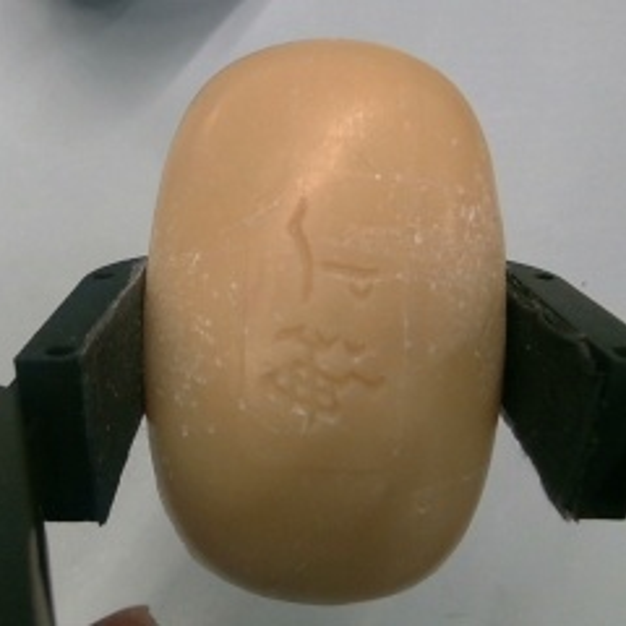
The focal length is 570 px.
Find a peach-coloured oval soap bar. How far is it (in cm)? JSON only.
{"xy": [324, 303], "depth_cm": 7.3}
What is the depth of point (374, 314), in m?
0.07
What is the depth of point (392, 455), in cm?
7.6
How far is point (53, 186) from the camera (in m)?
0.20
